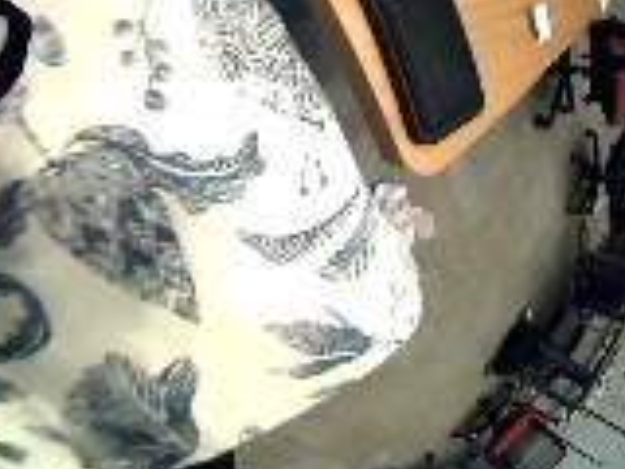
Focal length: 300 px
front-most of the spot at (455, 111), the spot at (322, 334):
the spot at (322, 334)
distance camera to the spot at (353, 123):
96.9 centimetres
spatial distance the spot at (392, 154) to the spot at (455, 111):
5.7 centimetres
